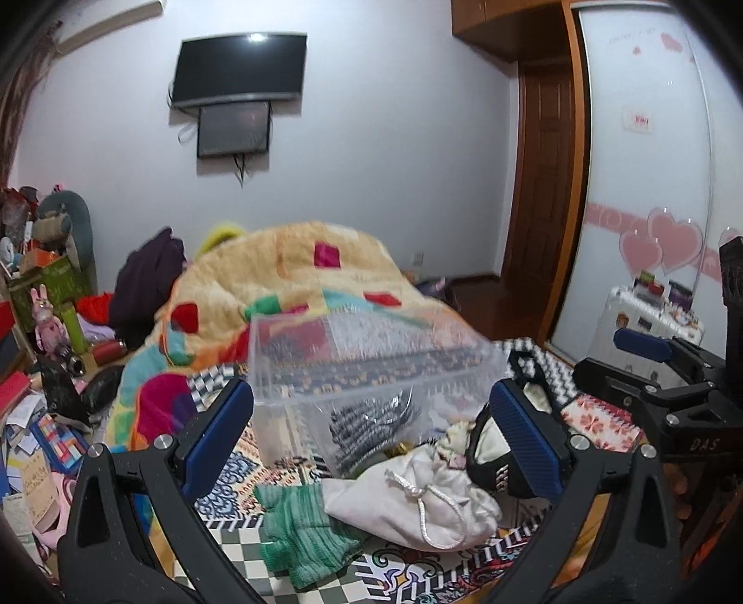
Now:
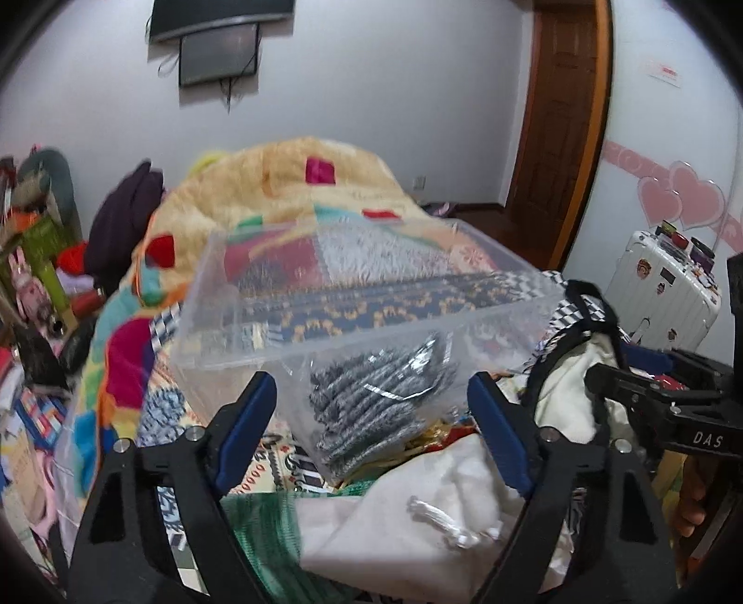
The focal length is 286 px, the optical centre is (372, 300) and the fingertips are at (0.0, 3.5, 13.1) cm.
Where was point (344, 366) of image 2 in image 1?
[351, 407]
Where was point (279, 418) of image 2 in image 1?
[304, 446]
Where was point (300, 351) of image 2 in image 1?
[318, 399]
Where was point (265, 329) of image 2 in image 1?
[291, 390]
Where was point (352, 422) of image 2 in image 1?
[356, 439]
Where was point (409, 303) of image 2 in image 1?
[398, 373]
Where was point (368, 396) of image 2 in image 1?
[365, 423]
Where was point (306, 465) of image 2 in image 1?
[324, 476]
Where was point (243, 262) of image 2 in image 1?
[265, 337]
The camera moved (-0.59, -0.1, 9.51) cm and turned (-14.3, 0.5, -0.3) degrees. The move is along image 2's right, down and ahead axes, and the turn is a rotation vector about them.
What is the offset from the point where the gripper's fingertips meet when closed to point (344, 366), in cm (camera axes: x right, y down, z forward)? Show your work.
Match in image 1: (351, 407)
Lens distortion: too large to triangulate
Depth by eye ≈ 12.7 cm
Right of the camera = (x - centre x) * depth / focal length = (344 - 372) * 12.7 / 286 = -1.2 cm
Down from the camera = (y - centre y) * depth / focal length = (366 - 300) * 12.7 / 286 = 2.9 cm
Offset = (right, down, depth) - fingertips = (-1.2, 2.9, 12.7) - (0.0, 3.5, 13.1) = (-1.2, -0.6, -0.4) cm
If I closed now, would that point be between the fingertips? yes
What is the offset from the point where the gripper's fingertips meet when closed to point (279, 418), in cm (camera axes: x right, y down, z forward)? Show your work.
Match in image 1: (304, 446)
Lens distortion: too large to triangulate
Depth by eye ≈ 14.6 cm
Right of the camera ≈ -5.3 cm
Down from the camera ≈ 6.7 cm
Offset = (right, down, depth) - fingertips = (-5.3, 6.7, 14.6) - (0.0, 3.5, 13.1) = (-5.3, 3.2, 1.5) cm
If I closed now, would that point be between the fingertips? no
